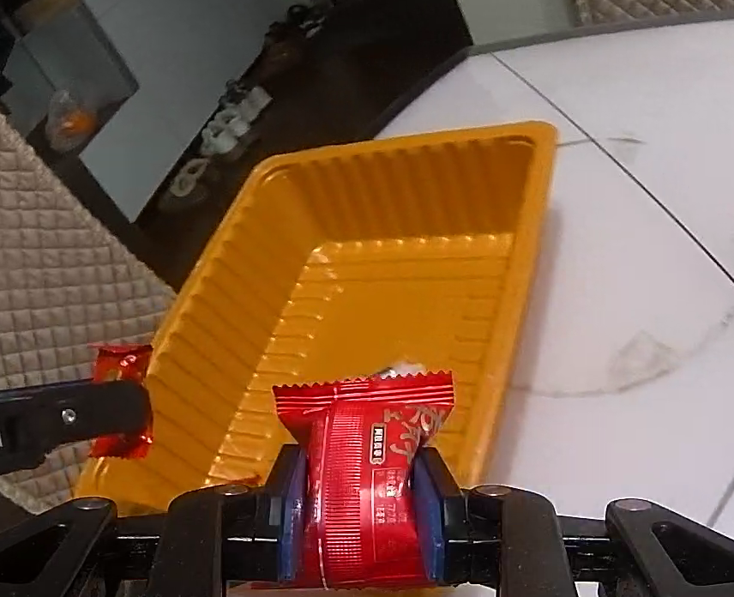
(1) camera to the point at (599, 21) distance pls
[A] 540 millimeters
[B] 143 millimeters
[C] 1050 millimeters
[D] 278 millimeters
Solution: C
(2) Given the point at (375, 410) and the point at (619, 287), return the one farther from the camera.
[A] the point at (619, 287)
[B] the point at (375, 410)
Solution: A
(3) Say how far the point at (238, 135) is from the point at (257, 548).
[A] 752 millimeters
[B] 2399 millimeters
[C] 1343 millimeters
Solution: B
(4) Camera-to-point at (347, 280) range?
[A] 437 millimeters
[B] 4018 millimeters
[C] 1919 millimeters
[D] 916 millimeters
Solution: A
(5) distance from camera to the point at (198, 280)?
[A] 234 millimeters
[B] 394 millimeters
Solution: B
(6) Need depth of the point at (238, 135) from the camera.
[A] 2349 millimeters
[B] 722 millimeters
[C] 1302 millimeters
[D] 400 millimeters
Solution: A
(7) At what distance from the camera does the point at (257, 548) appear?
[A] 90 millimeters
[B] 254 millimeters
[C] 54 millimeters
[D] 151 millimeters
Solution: A
